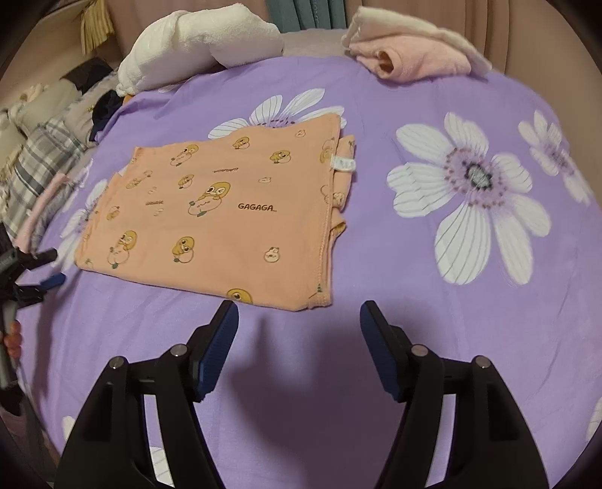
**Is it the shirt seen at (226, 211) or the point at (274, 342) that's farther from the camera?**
shirt seen at (226, 211)

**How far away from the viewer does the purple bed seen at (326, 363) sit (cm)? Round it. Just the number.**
14

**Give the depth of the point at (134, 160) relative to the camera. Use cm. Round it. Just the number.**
31

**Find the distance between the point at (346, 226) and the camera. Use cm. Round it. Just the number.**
19

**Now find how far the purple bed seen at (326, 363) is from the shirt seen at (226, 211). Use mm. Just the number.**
157

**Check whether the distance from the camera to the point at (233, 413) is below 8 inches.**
yep

